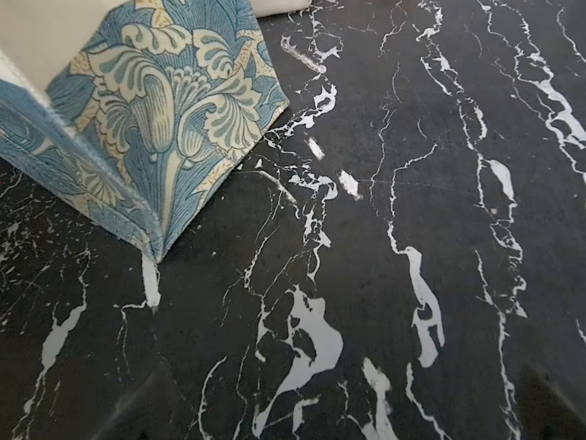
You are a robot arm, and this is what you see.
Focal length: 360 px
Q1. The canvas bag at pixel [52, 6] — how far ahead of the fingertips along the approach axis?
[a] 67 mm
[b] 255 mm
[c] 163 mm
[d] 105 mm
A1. a

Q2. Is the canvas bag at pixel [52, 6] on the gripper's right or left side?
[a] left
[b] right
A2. a

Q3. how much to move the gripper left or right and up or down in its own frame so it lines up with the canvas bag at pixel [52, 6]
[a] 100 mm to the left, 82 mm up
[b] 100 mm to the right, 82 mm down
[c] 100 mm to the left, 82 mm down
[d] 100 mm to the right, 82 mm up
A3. a

